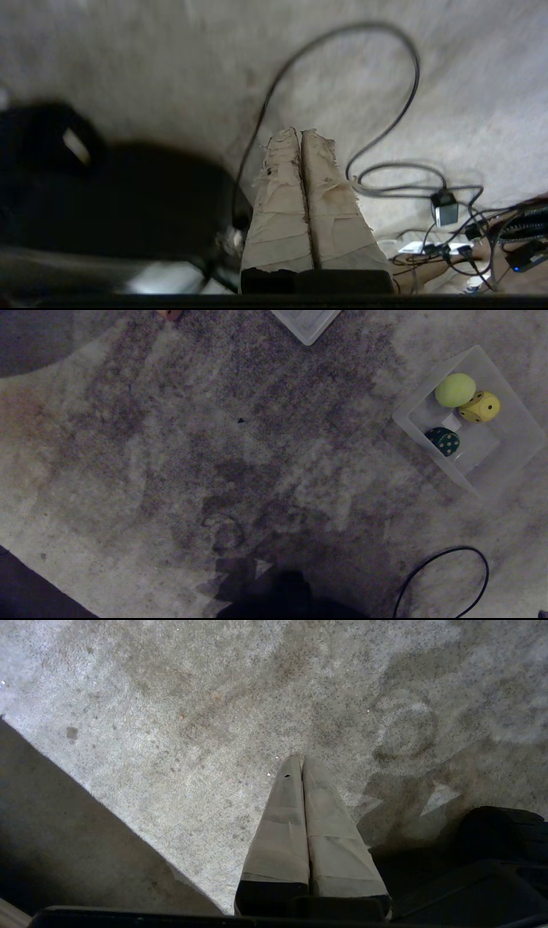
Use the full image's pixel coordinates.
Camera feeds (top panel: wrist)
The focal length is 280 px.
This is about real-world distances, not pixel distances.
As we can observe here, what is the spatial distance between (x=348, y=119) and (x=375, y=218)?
1.129ft

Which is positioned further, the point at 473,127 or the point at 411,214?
the point at 411,214

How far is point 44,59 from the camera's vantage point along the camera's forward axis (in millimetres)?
352

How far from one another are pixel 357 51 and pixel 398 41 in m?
0.053

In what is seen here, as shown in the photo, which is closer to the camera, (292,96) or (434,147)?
(292,96)

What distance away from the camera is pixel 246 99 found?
41.1 cm

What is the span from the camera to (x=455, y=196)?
24.70 inches

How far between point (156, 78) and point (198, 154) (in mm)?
154

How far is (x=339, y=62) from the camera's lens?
37.6cm

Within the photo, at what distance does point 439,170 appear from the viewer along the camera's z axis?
0.563 m

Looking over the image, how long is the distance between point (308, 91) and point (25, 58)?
0.375 meters

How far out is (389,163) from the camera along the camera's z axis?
539 millimetres

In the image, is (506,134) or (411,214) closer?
(506,134)

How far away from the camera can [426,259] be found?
0.839 m

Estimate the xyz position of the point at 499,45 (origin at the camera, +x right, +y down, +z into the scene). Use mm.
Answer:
(308, -150, 374)

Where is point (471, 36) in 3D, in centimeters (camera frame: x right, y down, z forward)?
(25.9, -15.8, 36.0)

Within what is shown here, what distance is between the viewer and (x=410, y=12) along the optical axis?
13.11 inches
